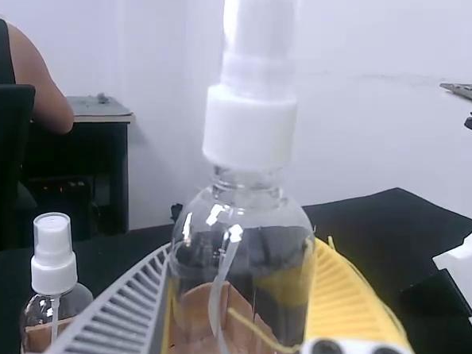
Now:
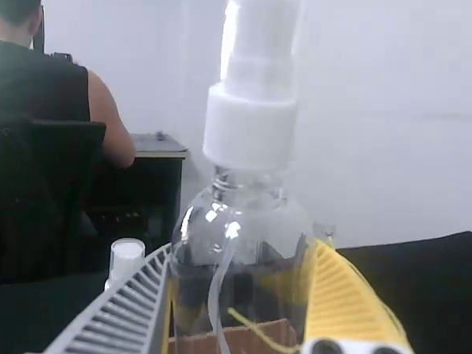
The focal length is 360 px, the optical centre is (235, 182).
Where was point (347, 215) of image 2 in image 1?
[292, 175]
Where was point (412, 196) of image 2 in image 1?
[351, 155]
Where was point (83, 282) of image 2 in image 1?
[20, 256]
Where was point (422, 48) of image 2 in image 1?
[360, 8]
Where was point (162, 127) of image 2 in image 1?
[102, 89]
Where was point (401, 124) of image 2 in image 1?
[341, 85]
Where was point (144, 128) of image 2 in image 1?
[83, 90]
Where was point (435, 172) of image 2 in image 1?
[370, 132]
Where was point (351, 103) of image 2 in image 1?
[295, 64]
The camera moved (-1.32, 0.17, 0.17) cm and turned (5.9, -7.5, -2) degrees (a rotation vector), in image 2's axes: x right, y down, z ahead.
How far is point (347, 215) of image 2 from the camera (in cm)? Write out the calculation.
Same point in image 1: (292, 175)
Lens distortion: small
Corrected for the turn = (292, 175) rotated by (-5.9, 7.5, 2) degrees = (342, 215)
Shift in x = 342 - 347 = -5 px, too small to triangulate
Depth ≈ 98.4 cm
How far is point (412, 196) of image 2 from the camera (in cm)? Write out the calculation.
Same point in image 1: (351, 155)
Lens distortion: small
Corrected for the turn = (351, 155) rotated by (-5.9, 7.5, 2) degrees = (406, 197)
Shift in x = 406 - 412 = -6 px, too small to triangulate
Depth ≈ 79.9 cm
